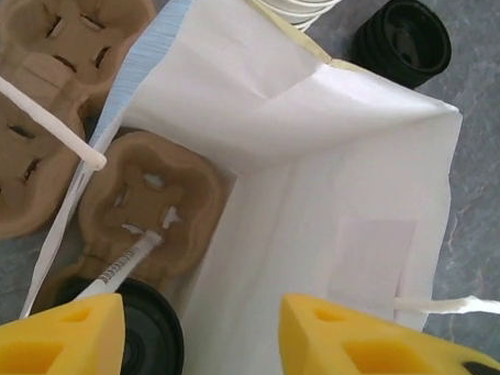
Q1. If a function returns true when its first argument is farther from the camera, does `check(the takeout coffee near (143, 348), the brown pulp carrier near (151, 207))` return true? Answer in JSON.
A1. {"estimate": "no"}

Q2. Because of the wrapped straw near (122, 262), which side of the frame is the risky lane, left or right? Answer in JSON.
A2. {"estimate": "left"}

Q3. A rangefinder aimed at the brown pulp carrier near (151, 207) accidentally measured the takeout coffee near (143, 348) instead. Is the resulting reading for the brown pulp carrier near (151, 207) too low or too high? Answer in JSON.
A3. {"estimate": "too low"}

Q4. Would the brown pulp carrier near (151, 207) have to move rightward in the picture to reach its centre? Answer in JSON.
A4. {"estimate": "yes"}

